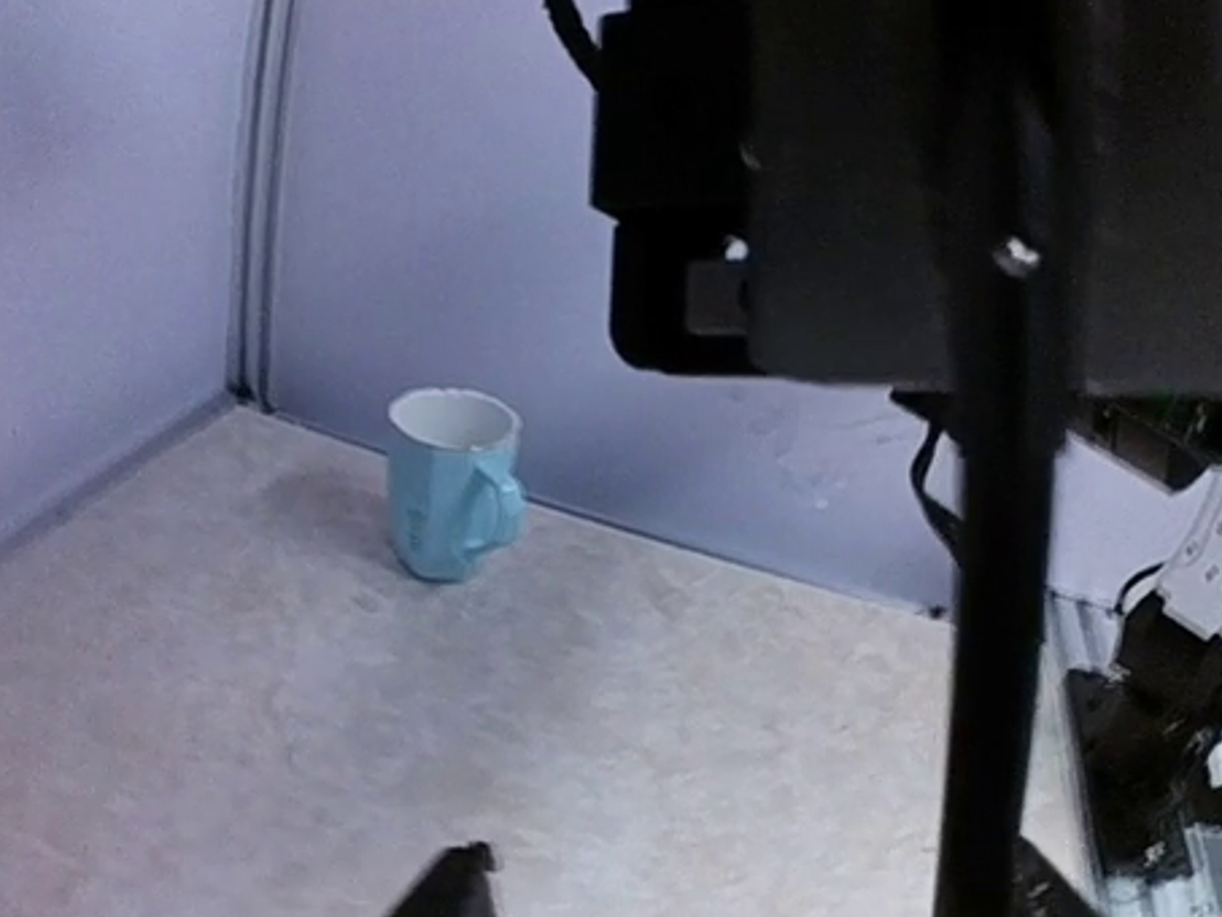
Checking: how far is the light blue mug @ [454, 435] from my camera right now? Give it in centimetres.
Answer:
61.6
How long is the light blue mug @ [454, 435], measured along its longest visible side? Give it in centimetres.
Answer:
12.8
